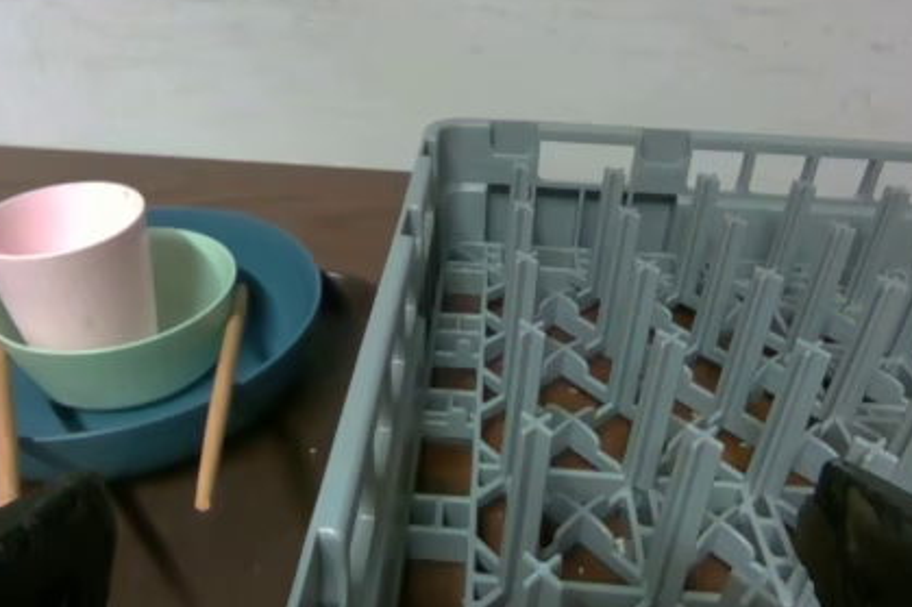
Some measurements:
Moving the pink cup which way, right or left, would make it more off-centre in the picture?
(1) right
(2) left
2
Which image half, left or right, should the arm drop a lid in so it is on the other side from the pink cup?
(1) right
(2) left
1
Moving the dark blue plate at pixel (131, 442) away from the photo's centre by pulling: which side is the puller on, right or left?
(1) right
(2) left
2
